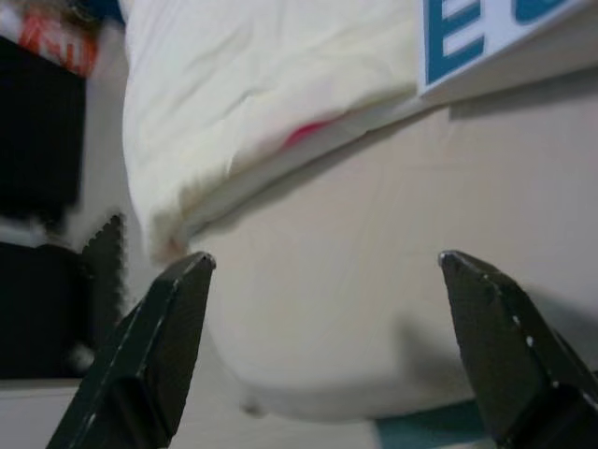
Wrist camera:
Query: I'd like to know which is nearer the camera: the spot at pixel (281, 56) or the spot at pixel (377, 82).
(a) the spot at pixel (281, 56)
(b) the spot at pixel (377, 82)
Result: b
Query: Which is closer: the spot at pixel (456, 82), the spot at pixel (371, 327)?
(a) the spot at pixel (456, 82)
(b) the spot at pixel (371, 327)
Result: a
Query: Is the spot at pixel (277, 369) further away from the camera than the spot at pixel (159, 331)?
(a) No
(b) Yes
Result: b
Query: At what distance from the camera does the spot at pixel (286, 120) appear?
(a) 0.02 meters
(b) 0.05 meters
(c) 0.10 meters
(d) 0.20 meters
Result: d
